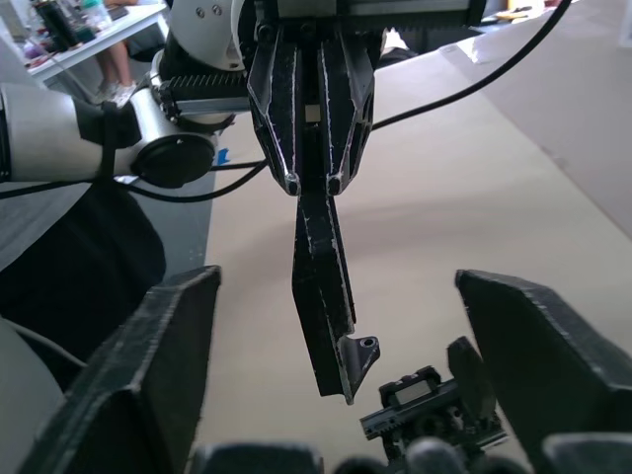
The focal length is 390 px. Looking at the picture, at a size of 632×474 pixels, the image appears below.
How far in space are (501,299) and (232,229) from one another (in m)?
0.41

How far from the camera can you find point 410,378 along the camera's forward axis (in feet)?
0.71

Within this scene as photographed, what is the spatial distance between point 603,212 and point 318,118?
331 mm

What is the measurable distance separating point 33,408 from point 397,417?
244 millimetres

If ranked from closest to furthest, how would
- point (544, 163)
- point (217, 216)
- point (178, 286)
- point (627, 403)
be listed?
point (627, 403)
point (178, 286)
point (544, 163)
point (217, 216)

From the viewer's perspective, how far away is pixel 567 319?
67 millimetres

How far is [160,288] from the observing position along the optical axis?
0.252ft

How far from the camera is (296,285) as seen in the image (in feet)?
0.37

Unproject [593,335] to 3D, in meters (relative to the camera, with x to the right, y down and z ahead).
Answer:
(0.047, 0.017, 0.064)

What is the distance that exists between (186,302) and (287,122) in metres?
0.05

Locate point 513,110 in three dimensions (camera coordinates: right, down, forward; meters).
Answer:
(0.242, -0.150, 0.467)

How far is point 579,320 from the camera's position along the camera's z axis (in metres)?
0.07

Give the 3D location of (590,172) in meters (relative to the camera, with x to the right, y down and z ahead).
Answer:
(0.265, -0.058, 0.365)

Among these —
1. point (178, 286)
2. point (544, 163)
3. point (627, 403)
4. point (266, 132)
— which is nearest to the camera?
point (627, 403)

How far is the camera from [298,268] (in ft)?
0.33

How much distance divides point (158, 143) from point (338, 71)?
8.49 inches

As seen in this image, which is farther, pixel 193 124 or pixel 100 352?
pixel 193 124

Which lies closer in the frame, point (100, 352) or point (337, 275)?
point (100, 352)

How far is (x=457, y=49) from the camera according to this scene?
625mm

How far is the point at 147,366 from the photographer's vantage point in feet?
0.20

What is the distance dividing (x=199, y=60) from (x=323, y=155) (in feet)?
0.58

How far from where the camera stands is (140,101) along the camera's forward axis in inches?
11.30

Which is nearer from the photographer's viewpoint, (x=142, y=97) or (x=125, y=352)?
(x=125, y=352)
